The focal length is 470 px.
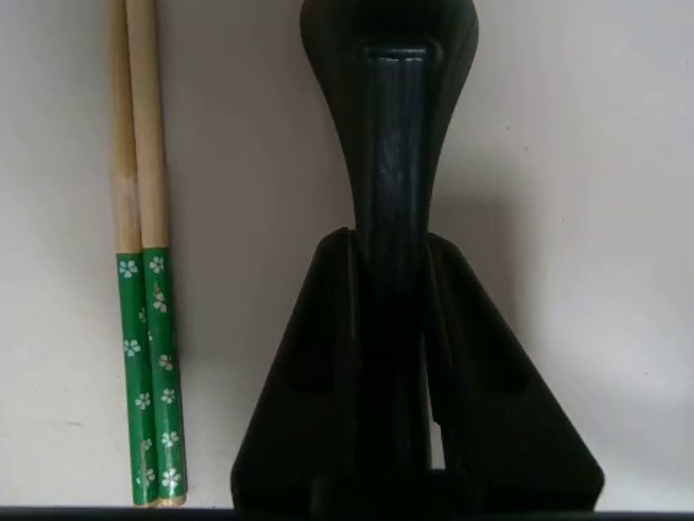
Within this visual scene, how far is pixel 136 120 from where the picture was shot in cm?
13.2

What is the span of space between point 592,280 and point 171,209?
4.96 inches

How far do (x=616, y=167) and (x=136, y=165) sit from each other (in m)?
0.140

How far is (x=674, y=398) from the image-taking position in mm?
139

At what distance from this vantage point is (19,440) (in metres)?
0.142

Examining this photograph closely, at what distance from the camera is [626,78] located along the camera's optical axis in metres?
0.138

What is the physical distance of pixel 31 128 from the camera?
13.9cm

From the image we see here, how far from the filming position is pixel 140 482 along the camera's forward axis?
128 mm

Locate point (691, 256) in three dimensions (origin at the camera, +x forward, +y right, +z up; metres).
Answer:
(0.139, 0.103, 0.001)

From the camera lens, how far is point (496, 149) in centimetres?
13.8

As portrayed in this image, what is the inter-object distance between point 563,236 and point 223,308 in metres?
0.103

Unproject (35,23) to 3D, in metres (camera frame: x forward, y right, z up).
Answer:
(0.135, -0.090, 0.068)

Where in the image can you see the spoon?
(389,87)

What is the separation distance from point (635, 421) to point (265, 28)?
0.523 feet

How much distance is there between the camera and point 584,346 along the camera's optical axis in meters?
0.139
